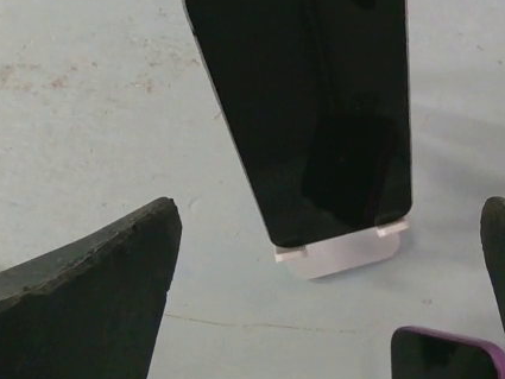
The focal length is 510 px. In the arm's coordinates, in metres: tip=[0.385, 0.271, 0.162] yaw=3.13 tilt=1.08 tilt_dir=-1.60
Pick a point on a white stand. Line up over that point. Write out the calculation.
White stand: pixel (358, 248)
Going straight down, the gripper lands at: (323, 225)
Gap right in the image ≈ 0.020 m
Gap up in the image ≈ -0.011 m
Image right, in the arm's axes = (cos(yaw), sin(yaw)) = (cos(3.13), sin(3.13)) = (-1.000, 0.012)
Image up, in the arm's axes = (-sin(yaw), cos(yaw)) = (-0.012, -1.000)
Move = gap right × image right + gap up × image up = 0.020 × (-1.000, 0.012) + (-0.011) × (-0.012, -1.000) = (-0.020, 0.011) m
New position = tip + move = (0.385, 0.271) + (-0.020, 0.011) = (0.365, 0.282) m
Length of the move = √((-0.020)² + 0.011²) = 0.023 m
Lined up before the move (within 0.02 m)? 0.023 ≥ 0.02, so no
